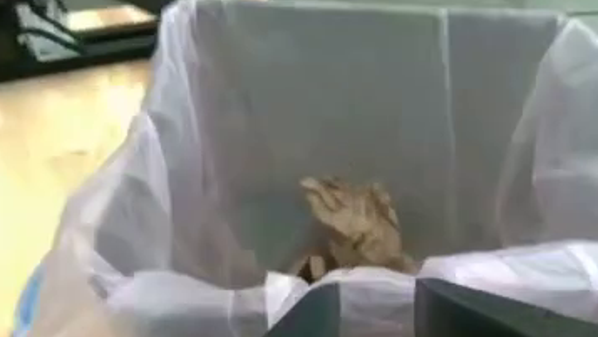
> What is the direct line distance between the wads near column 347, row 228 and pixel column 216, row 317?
Roughly 0.156 m
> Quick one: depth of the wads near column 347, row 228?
Roughly 0.276 m
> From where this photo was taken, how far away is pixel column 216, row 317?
Roughly 0.126 m
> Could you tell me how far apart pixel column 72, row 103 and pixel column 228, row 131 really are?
Roughly 0.411 m
